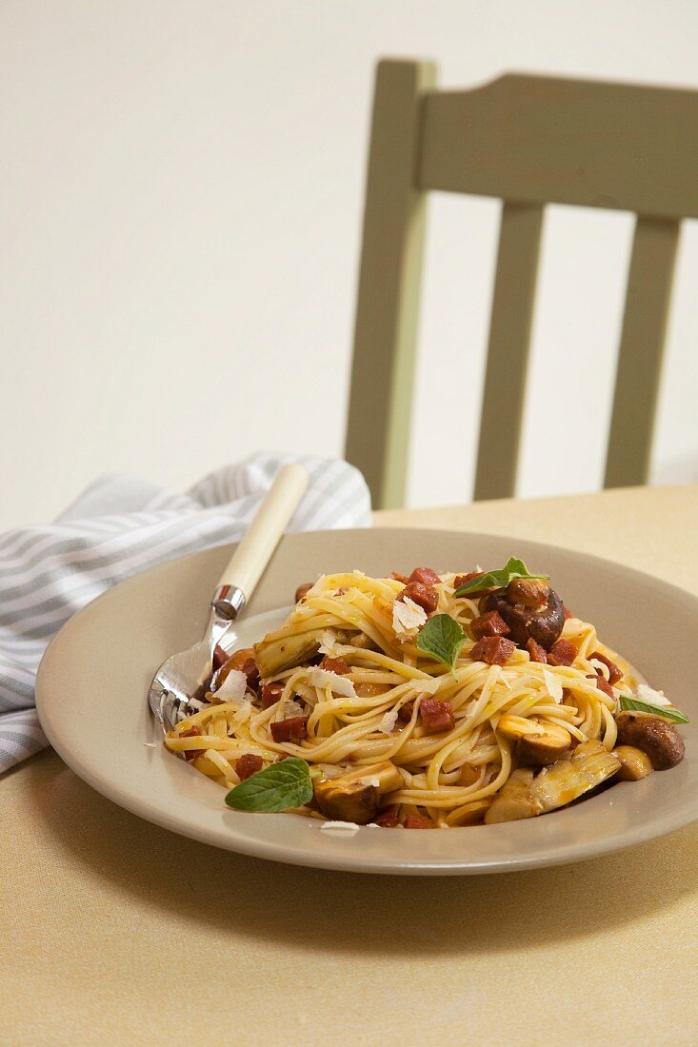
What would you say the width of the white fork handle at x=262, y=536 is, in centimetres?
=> 1.3 cm
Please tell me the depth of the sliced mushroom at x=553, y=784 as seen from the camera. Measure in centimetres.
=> 58.2 cm
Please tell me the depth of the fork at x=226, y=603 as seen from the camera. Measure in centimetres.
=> 69.7 cm
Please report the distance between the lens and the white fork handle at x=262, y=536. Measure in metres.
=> 0.738 m
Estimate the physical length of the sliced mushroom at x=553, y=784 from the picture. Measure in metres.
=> 0.044 m
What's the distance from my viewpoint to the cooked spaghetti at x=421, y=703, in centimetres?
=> 62.8 cm
